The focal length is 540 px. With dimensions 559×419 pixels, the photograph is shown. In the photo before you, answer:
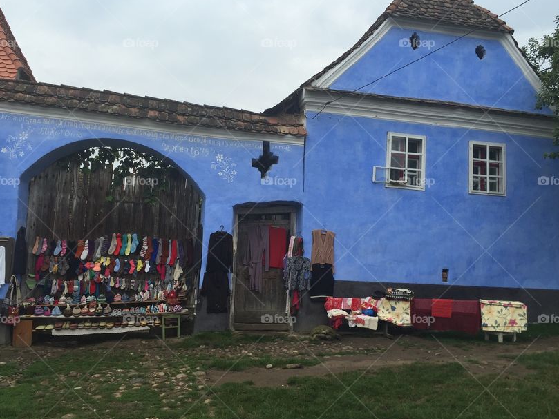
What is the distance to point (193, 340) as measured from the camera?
10.2 m

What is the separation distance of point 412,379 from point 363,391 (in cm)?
91

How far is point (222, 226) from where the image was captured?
1109 centimetres

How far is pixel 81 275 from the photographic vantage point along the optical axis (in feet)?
35.6

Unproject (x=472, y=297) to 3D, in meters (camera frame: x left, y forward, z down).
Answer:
(-4.34, 12.21, 1.98)

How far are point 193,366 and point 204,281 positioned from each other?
98.4 inches

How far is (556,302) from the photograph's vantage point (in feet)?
41.7

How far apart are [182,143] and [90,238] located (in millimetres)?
2783

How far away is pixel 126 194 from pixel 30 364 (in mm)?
4215

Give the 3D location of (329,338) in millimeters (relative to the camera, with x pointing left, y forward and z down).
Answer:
(-980, 10607, 2553)

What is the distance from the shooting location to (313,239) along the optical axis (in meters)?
11.5

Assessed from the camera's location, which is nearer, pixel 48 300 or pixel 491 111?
pixel 48 300

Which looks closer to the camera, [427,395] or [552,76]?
[427,395]

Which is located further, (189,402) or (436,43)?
(436,43)

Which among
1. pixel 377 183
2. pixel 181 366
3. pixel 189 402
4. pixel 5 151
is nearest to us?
pixel 189 402

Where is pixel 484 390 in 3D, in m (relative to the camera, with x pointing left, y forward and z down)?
(-2.62, 6.92, 2.32)

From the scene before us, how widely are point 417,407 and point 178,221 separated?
6964mm

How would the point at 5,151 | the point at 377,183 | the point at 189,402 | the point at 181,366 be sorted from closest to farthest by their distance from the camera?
the point at 189,402
the point at 181,366
the point at 5,151
the point at 377,183

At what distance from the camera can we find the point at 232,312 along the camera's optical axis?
11.3 meters

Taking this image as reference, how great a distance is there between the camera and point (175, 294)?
1116 centimetres

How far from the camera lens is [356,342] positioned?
10.5 meters

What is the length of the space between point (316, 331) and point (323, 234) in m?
2.10

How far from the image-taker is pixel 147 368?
8.42 metres
